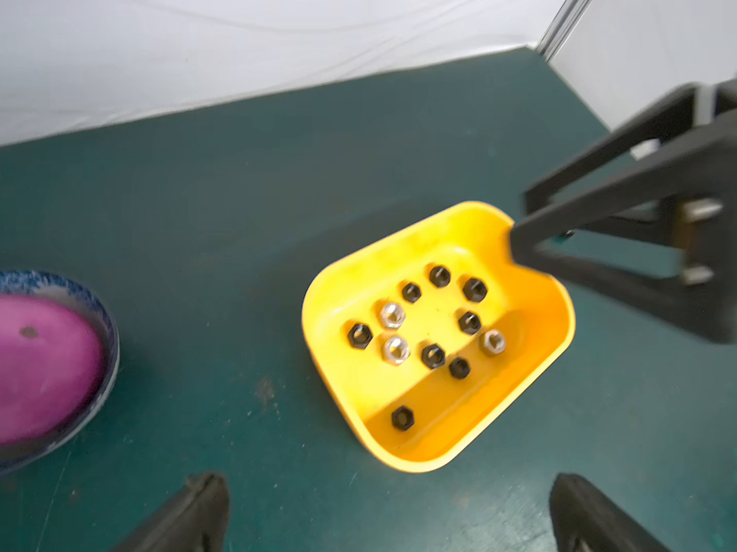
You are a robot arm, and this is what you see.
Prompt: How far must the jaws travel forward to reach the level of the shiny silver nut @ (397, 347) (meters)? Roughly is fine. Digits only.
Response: 0.21

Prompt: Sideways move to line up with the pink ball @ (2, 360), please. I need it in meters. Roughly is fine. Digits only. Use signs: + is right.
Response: -0.20

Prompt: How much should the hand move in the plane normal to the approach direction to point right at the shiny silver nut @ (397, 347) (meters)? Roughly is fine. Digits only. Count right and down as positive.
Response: [0.01, 0.10]

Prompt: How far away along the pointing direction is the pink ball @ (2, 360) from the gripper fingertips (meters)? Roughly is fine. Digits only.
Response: 0.08

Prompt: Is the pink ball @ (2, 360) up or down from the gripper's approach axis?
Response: down

